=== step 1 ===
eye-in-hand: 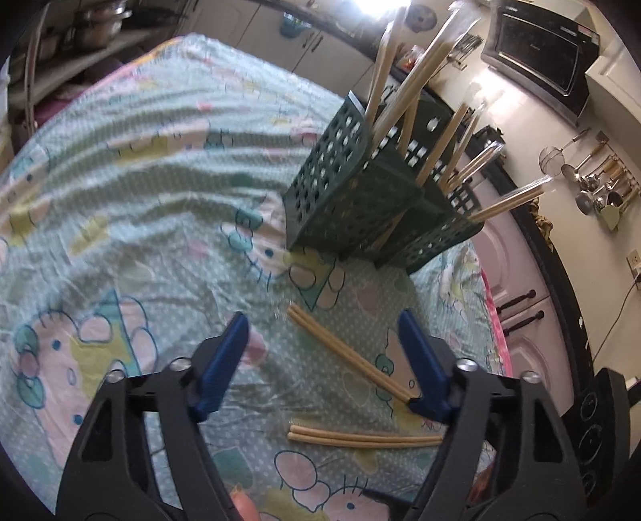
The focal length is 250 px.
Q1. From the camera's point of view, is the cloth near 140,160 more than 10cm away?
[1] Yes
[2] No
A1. [1] Yes

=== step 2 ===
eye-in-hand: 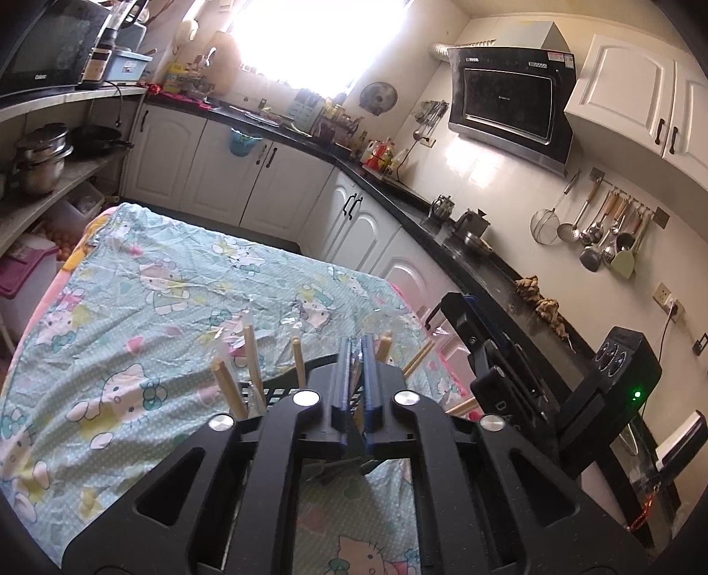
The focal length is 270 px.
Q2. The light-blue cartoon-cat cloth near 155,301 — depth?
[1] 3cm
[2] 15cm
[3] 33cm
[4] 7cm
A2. [3] 33cm

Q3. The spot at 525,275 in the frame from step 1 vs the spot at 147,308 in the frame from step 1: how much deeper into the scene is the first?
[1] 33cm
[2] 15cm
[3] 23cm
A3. [1] 33cm

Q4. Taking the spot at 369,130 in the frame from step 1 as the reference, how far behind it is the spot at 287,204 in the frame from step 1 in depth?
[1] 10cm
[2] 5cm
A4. [1] 10cm

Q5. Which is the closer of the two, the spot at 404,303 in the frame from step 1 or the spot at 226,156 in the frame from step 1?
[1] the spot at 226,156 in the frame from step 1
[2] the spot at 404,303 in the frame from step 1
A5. [1] the spot at 226,156 in the frame from step 1

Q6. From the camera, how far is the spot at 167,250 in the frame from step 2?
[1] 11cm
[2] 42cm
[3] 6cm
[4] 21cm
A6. [2] 42cm

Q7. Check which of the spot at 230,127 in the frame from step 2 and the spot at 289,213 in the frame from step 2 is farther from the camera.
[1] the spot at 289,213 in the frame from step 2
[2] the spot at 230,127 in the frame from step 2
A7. [1] the spot at 289,213 in the frame from step 2

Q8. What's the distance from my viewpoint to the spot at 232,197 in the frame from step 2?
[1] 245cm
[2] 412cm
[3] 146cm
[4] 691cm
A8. [3] 146cm

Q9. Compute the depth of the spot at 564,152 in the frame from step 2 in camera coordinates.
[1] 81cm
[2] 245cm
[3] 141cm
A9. [1] 81cm

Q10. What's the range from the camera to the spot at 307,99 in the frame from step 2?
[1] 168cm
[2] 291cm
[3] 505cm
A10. [1] 168cm

